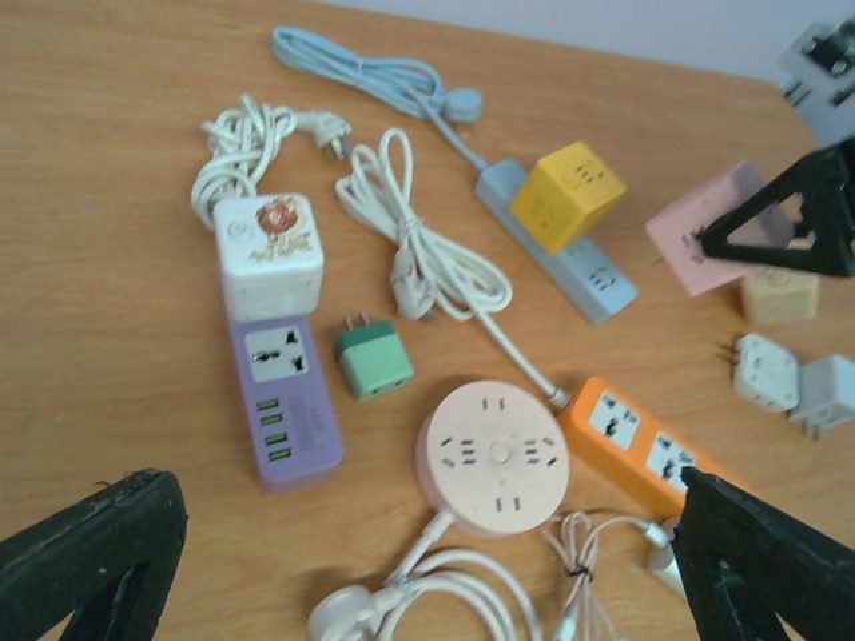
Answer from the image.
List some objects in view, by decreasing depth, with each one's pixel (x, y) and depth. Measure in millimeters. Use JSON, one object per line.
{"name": "white usb cable", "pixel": [413, 87], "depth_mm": 516}
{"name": "white cube socket", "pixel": [771, 295], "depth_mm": 471}
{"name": "white plug adapter", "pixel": [766, 373], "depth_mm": 467}
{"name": "white cube socket", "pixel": [827, 385], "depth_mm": 446}
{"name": "blue power strip", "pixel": [583, 271], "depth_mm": 446}
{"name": "white usb cable", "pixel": [430, 269], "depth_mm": 412}
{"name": "yellow cube socket", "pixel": [569, 190], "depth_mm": 402}
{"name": "white usb cable", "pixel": [243, 142], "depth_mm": 397}
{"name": "orange power strip", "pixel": [608, 430], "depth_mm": 371}
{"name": "green plug adapter", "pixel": [373, 359], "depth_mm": 351}
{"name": "white usb cable", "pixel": [577, 542], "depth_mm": 345}
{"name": "round pink power strip", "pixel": [492, 456], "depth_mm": 339}
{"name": "purple power strip", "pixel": [294, 432], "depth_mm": 309}
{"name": "white plug adapter", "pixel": [271, 257], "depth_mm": 293}

